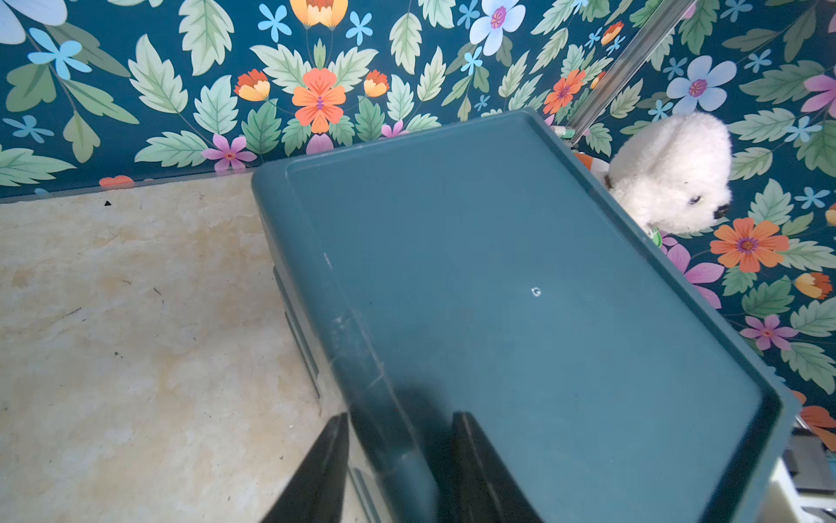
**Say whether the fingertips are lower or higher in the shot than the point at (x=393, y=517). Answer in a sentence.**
In the shot, the fingertips appear higher than the point at (x=393, y=517).

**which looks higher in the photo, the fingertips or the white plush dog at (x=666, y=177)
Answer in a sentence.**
The white plush dog at (x=666, y=177) is higher in the photo.

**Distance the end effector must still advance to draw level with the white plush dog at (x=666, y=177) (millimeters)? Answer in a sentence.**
Along the gripper's pointing direction, the white plush dog at (x=666, y=177) lies ahead of the fingertips by 261 millimeters.

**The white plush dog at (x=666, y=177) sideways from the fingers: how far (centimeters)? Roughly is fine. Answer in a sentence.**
Centering the tool tip on the white plush dog at (x=666, y=177) calls for a sideways translation of 29 centimeters to the right.

